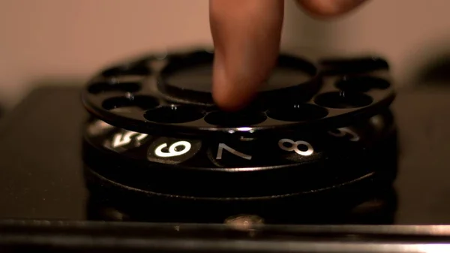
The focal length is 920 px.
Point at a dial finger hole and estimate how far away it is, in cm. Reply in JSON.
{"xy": [298, 112], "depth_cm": 22.0}
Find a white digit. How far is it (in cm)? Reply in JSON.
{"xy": [172, 149], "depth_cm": 21.3}
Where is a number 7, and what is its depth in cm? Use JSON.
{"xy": [230, 151], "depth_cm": 20.9}
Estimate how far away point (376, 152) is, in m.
0.215
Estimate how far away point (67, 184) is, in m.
0.215
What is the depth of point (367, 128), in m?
0.226
